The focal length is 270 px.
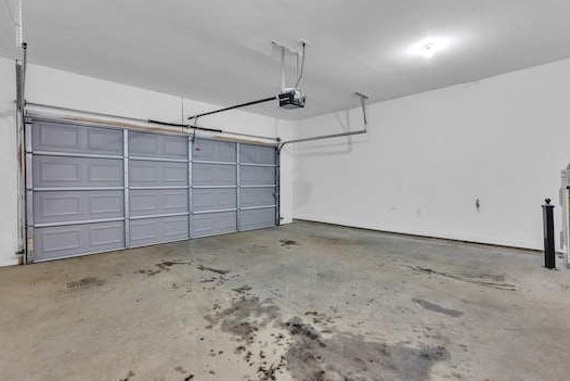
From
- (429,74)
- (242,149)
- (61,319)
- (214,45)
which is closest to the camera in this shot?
(61,319)

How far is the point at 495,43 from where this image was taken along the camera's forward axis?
10.7 feet

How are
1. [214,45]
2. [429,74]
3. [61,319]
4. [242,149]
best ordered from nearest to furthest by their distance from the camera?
[61,319]
[214,45]
[429,74]
[242,149]

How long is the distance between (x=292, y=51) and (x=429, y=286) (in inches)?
127

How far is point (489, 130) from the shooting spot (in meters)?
4.42

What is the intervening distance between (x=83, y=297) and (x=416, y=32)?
4.45m

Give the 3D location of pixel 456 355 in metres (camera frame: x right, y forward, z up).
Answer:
(1.09, 1.71, -1.04)

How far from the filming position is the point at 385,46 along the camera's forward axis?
10.8ft

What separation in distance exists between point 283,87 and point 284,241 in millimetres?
2827

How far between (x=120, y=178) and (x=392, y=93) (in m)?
5.26

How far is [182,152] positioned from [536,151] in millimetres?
5959

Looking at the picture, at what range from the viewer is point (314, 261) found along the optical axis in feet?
12.5

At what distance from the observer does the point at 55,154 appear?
13.1 ft

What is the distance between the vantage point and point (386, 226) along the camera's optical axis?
587 cm

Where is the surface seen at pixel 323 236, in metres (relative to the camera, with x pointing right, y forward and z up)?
(0.81, 5.59, -0.94)

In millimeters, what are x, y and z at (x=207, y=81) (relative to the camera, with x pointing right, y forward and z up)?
(-1287, 4479, 1817)

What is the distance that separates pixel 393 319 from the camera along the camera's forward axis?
7.07 ft

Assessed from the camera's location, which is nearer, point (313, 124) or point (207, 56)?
point (207, 56)

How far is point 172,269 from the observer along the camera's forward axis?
3514mm

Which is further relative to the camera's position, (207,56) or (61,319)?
(207,56)

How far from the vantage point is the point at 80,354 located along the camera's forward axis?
1780 millimetres

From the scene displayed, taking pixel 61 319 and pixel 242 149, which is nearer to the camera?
pixel 61 319

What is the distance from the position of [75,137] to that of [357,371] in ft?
15.9
